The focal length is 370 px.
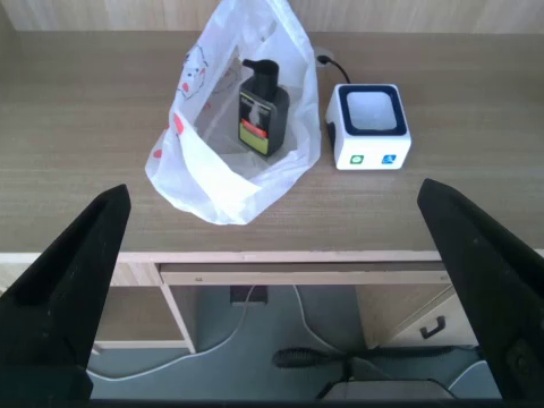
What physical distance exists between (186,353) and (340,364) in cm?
41.3

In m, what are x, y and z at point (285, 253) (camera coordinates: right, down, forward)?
(0.014, 0.058, 0.435)

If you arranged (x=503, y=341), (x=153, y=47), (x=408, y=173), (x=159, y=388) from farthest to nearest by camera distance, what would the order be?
(x=159, y=388) > (x=153, y=47) > (x=408, y=173) > (x=503, y=341)

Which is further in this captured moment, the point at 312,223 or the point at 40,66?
the point at 40,66

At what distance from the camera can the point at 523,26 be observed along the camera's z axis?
28.81 inches

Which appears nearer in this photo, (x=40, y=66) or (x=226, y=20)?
(x=226, y=20)

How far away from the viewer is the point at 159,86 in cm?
58.2

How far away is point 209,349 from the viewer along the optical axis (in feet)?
3.249

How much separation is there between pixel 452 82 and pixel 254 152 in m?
0.370

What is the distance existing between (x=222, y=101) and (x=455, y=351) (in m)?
0.933

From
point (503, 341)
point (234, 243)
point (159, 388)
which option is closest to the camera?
point (503, 341)

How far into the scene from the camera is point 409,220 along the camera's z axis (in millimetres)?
481

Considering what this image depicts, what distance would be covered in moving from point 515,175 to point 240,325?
75.0 cm

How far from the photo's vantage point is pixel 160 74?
601 millimetres

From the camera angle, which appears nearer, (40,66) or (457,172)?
(457,172)

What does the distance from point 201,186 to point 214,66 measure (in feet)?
0.521

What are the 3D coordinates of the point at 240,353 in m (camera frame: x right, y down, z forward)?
(-0.084, 0.403, 0.995)

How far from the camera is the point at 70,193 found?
453 mm

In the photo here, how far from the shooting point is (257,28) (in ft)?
1.828

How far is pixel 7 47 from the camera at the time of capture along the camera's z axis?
60.6cm

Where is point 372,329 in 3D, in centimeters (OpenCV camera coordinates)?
(25.8, 32.6, 99.0)

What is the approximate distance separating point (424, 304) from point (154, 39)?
69.0 centimetres

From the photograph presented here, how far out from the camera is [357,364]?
3.303 feet
